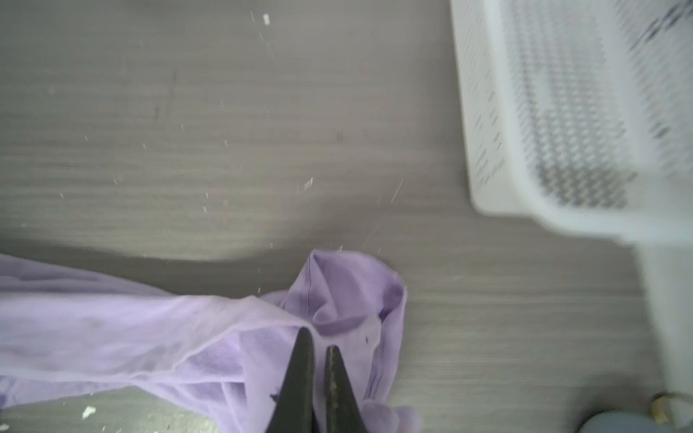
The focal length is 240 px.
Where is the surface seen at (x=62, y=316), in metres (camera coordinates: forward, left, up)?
(0.211, 0.235, -0.080)

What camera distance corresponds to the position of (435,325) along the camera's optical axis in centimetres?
22.5

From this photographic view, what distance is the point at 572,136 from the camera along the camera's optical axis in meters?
0.263

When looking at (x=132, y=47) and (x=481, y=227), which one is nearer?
(x=481, y=227)

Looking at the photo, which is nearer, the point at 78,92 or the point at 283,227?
the point at 283,227

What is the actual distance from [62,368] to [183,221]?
145 millimetres

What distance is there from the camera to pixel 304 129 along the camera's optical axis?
0.269 m

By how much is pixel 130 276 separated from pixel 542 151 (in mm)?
439

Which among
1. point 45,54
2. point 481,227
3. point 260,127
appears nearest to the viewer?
point 481,227

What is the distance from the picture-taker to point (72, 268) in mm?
237

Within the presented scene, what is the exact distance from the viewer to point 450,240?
242 millimetres

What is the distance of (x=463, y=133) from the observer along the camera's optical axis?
0.876 ft

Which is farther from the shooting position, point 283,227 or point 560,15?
point 560,15

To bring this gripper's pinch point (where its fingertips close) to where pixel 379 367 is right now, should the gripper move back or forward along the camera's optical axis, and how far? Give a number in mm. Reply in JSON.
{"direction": "forward", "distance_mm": 115}

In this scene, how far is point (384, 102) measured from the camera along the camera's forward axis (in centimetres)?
27.6

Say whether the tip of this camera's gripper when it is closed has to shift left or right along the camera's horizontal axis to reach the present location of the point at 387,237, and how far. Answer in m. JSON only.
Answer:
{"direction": "right", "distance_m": 0.056}

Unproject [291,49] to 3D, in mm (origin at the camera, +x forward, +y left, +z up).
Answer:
(292, 49, 191)

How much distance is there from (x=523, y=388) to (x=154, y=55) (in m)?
0.508

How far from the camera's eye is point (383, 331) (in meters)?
0.213

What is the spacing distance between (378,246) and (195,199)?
0.194 meters

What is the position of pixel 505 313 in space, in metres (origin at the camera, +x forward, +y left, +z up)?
(0.227, -0.163, -0.083)

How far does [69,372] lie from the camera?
202mm

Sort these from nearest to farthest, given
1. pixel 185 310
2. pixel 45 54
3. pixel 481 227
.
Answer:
pixel 185 310, pixel 481 227, pixel 45 54

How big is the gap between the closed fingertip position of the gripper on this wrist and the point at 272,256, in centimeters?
15.7

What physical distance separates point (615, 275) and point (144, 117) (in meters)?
0.511

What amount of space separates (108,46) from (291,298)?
36.2cm

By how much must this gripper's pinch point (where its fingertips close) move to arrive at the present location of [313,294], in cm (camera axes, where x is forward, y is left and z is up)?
(12.1, 1.6, -1.3)
